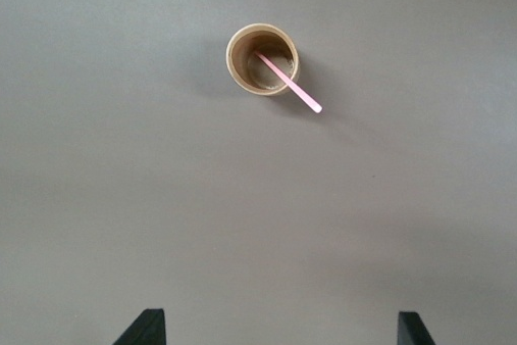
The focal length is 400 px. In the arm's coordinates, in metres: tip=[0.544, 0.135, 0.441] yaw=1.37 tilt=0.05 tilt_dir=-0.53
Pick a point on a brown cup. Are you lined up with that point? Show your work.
Brown cup: at (262, 59)
Where the gripper would land: (306, 168)
Offset right in the picture ≈ -0.054 m
Offset up in the picture ≈ 0.152 m
Picture right, in the arm's axes = (cos(yaw), sin(yaw)) = (cos(1.37), sin(1.37)) = (0.199, 0.980)
Picture up, in the arm's axes = (-sin(yaw), cos(yaw)) = (-0.980, 0.199)
Move = offset right · picture right + offset up · picture up = -0.054 · (0.199, 0.980) + 0.152 · (-0.980, 0.199) = (-0.160, -0.023) m
Target = tip + move = (0.544, 0.135) + (-0.160, -0.023) = (0.384, 0.112) m
Length of the move = √((-0.160)² + (-0.023)²) = 0.162 m
Lined up (within 0.02 m)? 0.162 ≥ 0.02, so no
